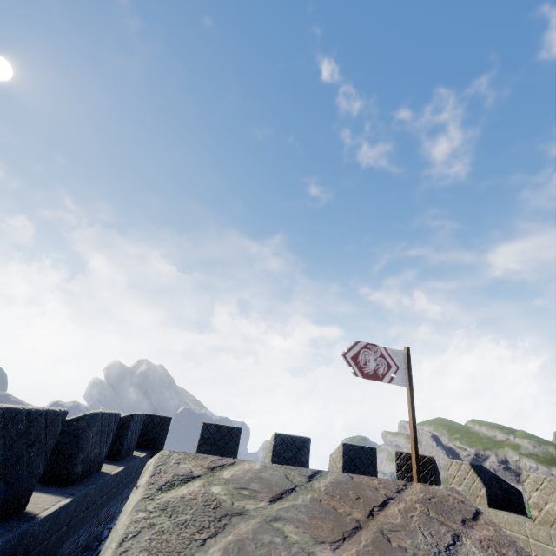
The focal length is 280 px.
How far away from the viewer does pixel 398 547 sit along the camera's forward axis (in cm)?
84

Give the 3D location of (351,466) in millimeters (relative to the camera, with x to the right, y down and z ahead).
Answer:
(2587, 6659, 9797)

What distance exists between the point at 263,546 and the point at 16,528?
338 centimetres

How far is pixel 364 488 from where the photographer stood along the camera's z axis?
1.10m

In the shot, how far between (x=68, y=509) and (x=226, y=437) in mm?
6489

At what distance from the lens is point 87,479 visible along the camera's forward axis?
4.48m

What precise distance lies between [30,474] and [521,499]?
11324 mm

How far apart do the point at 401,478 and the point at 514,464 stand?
9645 cm

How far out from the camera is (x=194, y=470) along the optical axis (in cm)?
99

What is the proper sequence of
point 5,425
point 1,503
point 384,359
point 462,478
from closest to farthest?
1. point 5,425
2. point 1,503
3. point 462,478
4. point 384,359

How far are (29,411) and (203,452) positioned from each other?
772cm

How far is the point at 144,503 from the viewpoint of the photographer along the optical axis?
2.64 ft

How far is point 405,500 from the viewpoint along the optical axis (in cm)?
108

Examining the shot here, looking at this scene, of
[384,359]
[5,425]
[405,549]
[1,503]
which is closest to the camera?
[405,549]

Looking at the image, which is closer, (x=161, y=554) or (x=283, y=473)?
(x=161, y=554)

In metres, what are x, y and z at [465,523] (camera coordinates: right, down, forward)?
(0.69, 0.90, 1.02)

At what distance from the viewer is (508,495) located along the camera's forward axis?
7715mm

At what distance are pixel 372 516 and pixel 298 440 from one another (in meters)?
10.1

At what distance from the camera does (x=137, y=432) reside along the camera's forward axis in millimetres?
7332

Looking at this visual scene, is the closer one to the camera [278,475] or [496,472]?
[278,475]

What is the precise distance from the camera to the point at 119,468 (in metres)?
5.56

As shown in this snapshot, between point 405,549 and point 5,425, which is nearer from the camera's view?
point 405,549

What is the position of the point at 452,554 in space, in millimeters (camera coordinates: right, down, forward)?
(538, 855, 859)
